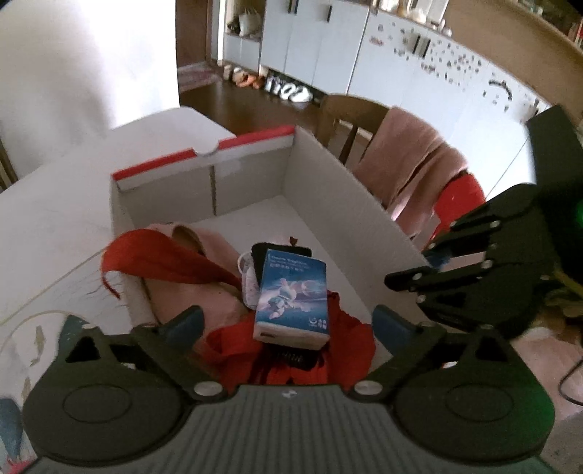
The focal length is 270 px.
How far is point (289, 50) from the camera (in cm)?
187.4
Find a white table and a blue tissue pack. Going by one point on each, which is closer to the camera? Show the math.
White table: pixel (54, 204), depth: about 31.3 cm
Blue tissue pack: pixel (294, 295), depth: about 19.5 cm
Comparison: 19.5 < 31.3
Closer to the camera: blue tissue pack
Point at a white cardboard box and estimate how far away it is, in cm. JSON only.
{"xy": [349, 204], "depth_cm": 27.1}
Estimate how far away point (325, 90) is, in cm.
190.3
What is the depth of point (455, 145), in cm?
141.7
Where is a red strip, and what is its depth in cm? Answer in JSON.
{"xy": [160, 258], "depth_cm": 19.2}
